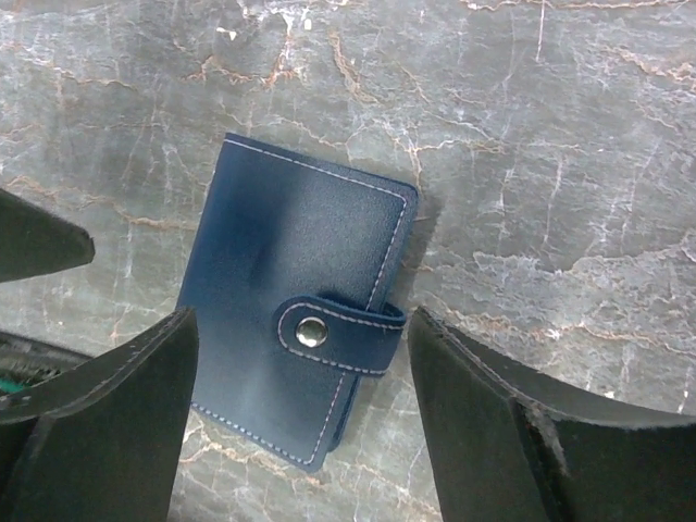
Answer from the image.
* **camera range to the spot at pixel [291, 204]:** 0.16m
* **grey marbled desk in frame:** yes
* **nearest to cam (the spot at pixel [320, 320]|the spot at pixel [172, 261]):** the spot at pixel [320, 320]
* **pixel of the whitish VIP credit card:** not visible
